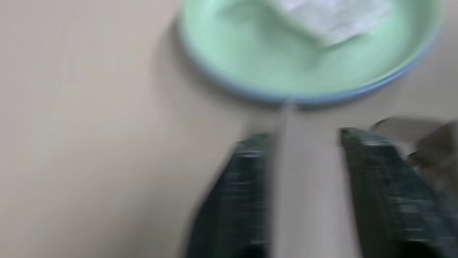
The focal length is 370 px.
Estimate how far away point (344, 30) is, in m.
0.26
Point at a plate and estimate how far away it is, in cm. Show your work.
Position in the image: (235, 38)
Edges: (181, 16), (440, 16)
Size in pixels = 440 - 181 = 259 px
True size ≈ 17.8 cm
Distance from the camera = focal length · true size / size in pixels = 370 · 17.8 / 259 = 25.4 cm
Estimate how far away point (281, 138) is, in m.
0.22
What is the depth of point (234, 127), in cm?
22.8
